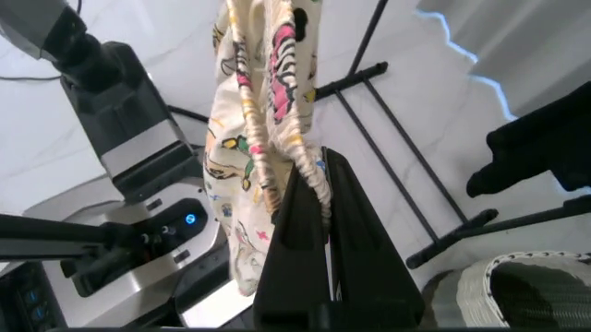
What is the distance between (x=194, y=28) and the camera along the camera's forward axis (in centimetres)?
122.6

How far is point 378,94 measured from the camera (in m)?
1.204

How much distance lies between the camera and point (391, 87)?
122.8 centimetres

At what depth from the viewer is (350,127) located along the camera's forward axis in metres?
1.143

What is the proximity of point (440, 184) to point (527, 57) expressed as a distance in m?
0.593

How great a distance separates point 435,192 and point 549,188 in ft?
1.531

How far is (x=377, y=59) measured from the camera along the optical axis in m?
1.275

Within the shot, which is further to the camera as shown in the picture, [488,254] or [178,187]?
[488,254]

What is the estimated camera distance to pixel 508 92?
1.211m

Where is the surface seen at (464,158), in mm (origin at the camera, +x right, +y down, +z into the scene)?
(674, -24, 1137)

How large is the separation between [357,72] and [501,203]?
0.747m

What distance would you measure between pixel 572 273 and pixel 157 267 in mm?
923

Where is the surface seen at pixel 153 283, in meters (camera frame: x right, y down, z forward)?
(-0.207, 0.180, 0.446)

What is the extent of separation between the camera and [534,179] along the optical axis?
1.123 m

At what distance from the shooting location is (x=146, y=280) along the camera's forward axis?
44.0 centimetres

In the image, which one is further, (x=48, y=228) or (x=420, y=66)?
(x=420, y=66)

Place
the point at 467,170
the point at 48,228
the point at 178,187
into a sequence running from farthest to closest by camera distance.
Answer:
the point at 467,170 > the point at 178,187 > the point at 48,228

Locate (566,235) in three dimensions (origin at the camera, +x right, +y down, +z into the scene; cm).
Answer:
(100.8, 26.1, 105.9)

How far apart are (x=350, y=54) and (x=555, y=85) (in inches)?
29.58

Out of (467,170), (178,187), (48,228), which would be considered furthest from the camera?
(467,170)

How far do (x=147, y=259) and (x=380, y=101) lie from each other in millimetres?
1017

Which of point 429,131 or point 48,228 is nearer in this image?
point 48,228

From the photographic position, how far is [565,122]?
0.550m
